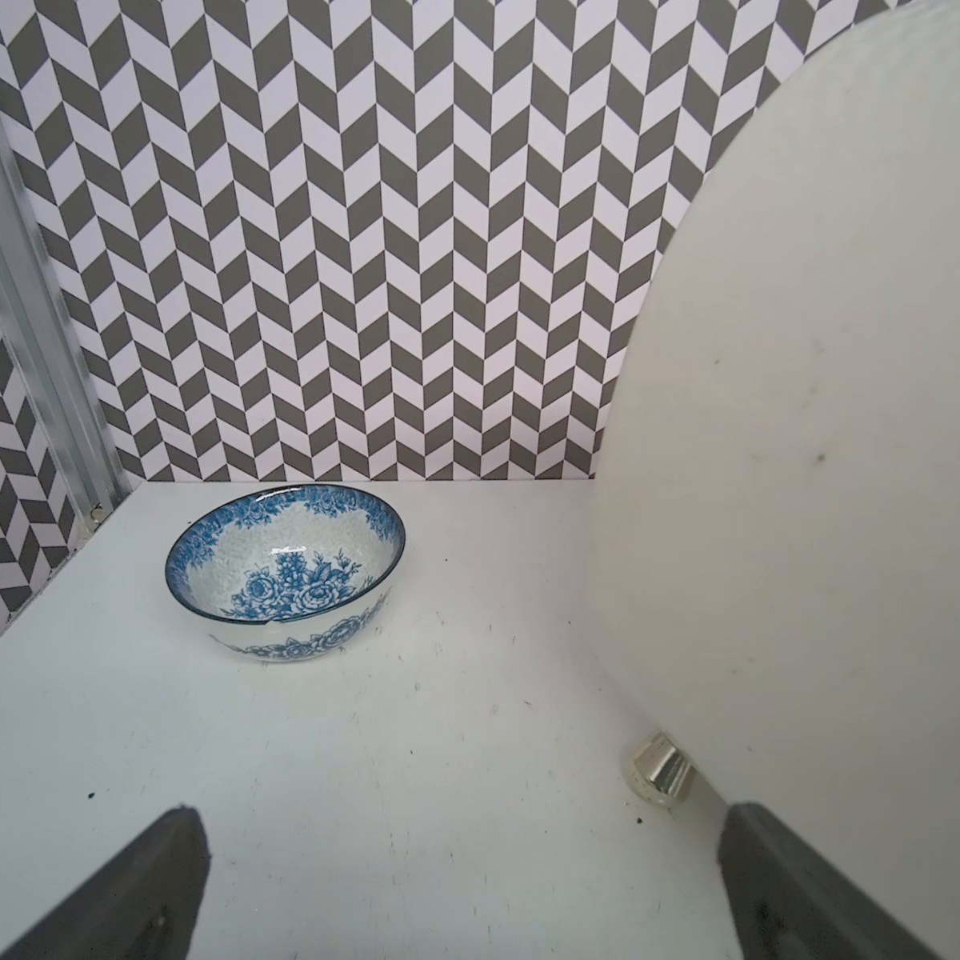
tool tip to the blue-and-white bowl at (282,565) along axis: 224 mm
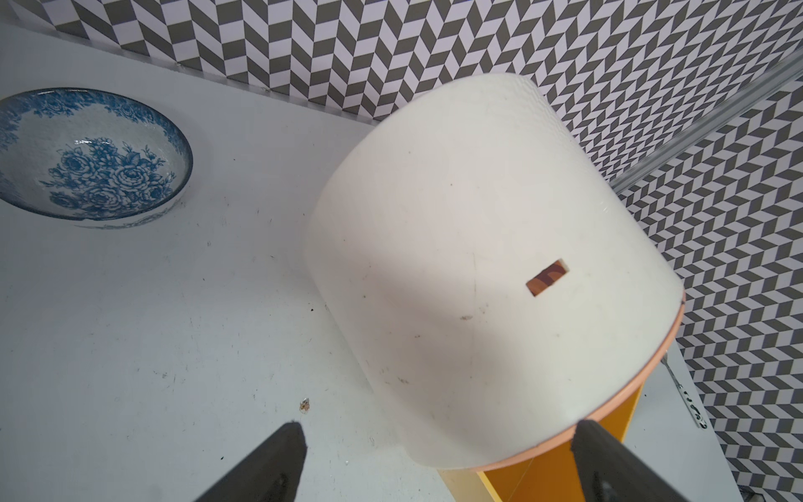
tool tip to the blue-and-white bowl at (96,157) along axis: 211 mm
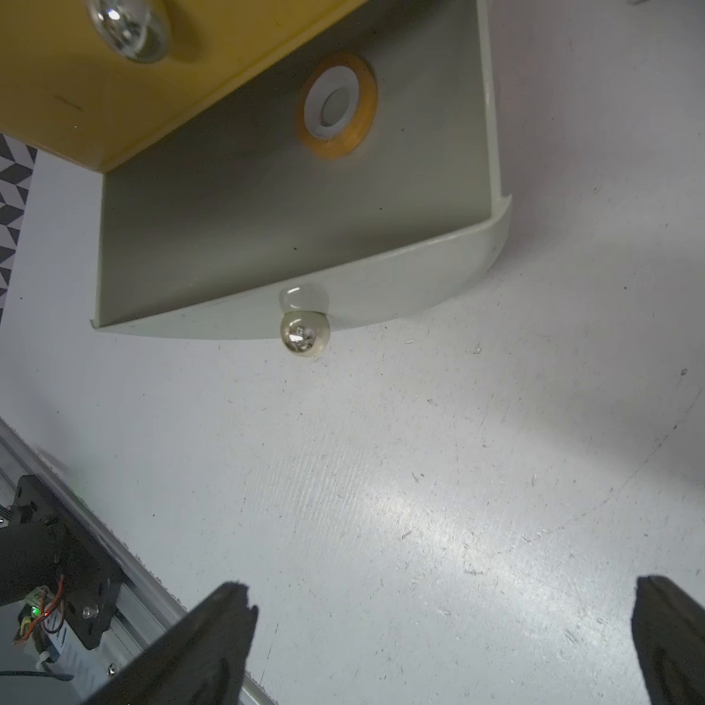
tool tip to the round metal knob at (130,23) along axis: 87 mm
